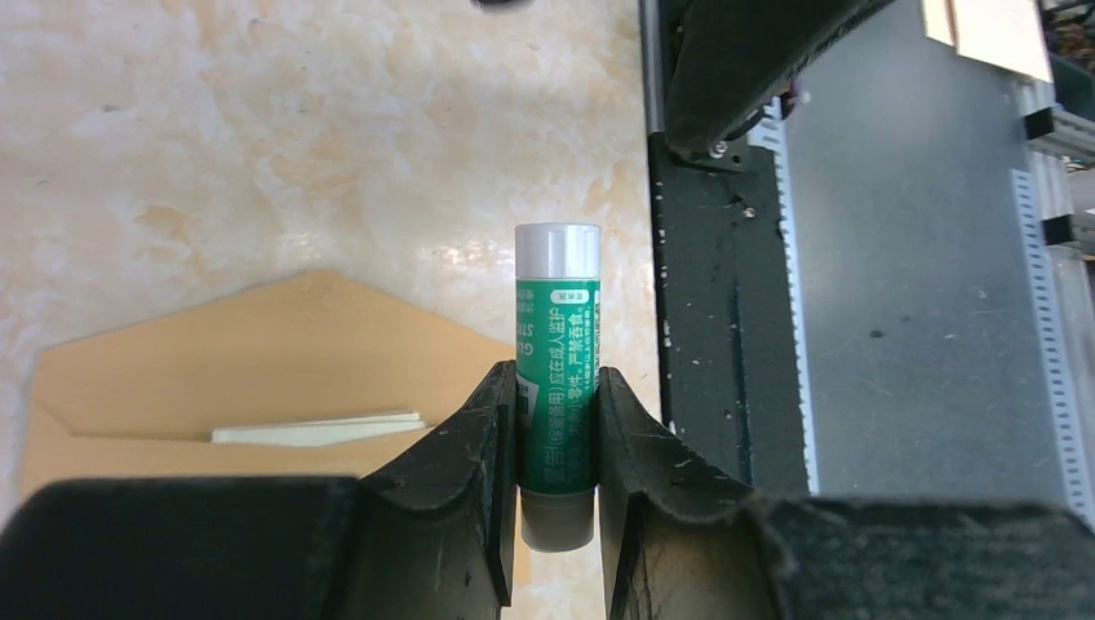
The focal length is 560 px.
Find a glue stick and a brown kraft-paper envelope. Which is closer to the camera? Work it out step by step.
Glue stick: at (557, 246), depth ≈ 11.9 cm
Brown kraft-paper envelope: at (309, 349), depth ≈ 27.6 cm
Comparison: 11.9 < 27.6
Closer to the camera: glue stick
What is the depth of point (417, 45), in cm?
33.1
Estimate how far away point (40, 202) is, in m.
0.241
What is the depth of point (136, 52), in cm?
26.6
